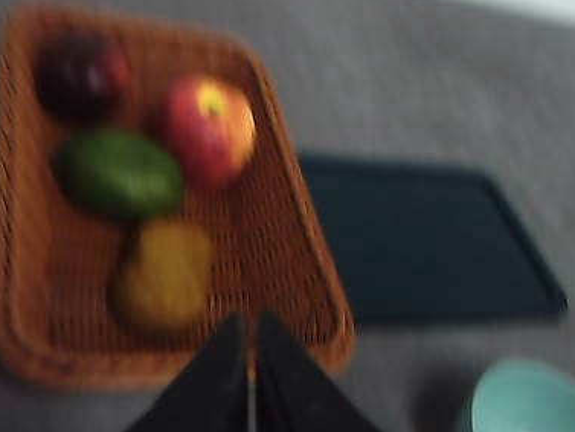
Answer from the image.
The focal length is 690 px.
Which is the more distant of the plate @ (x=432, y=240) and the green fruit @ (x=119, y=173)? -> I'd go with the plate.
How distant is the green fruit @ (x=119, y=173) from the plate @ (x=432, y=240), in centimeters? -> About 28.3 cm.
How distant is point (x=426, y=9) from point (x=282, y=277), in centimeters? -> They're about 55.6 cm apart.
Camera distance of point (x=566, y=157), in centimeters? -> I'd say 77.1 cm.
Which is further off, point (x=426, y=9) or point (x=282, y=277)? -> Point (x=426, y=9) is deeper.
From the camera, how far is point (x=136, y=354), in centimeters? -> That's 39.1 cm.
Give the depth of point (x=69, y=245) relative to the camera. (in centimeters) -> Its depth is about 42.1 cm.
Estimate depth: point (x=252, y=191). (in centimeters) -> Looks like 48.7 cm.
